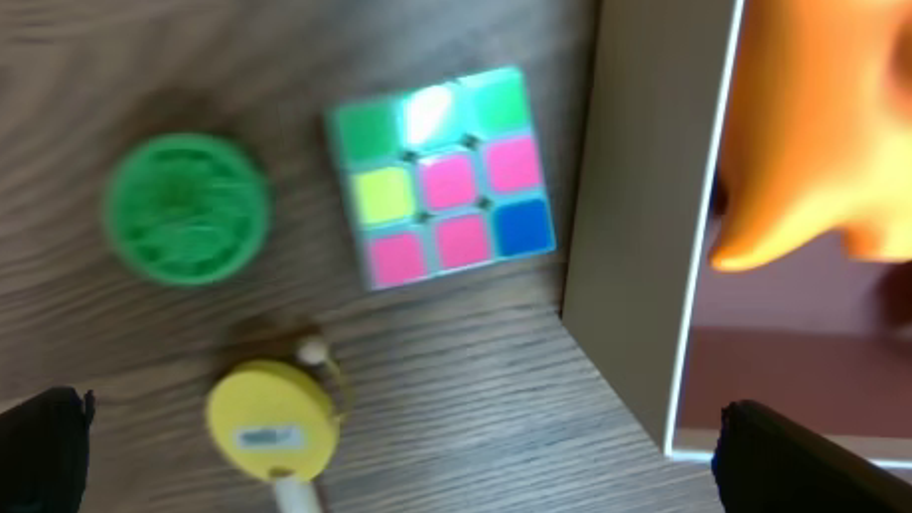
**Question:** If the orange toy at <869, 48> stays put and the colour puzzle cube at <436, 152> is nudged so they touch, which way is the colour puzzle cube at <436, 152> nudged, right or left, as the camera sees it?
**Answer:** Right

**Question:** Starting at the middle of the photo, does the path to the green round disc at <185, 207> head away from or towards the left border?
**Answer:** Towards

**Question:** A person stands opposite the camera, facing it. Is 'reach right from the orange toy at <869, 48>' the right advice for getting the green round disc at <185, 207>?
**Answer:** Yes

